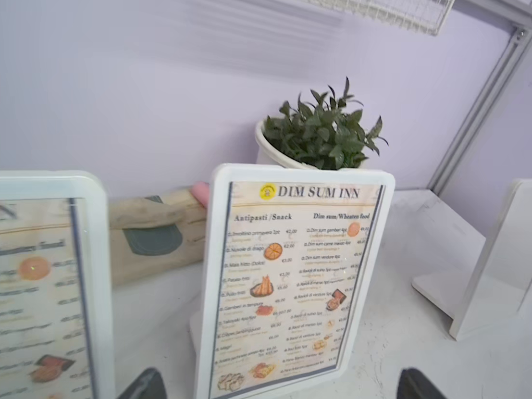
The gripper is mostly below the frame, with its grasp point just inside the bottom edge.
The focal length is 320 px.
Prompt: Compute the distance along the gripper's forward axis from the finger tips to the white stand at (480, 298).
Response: 26.9 centimeters.

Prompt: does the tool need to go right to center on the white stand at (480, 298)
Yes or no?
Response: Yes.

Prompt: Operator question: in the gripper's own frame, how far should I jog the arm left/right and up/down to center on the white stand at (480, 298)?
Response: Right: 26.1 centimeters, down: 21.3 centimeters.

